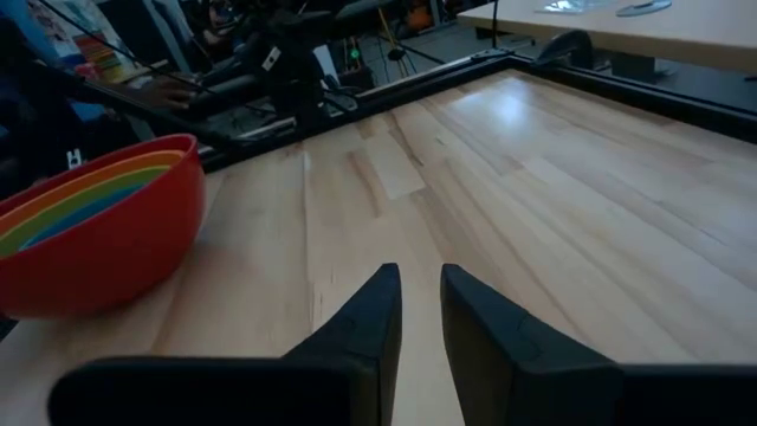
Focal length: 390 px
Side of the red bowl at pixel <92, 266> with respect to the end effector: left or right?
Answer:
left
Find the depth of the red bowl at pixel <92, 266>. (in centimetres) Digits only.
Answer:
31.6
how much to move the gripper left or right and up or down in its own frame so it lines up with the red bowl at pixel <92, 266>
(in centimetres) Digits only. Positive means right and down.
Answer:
(-24.9, 9.6)
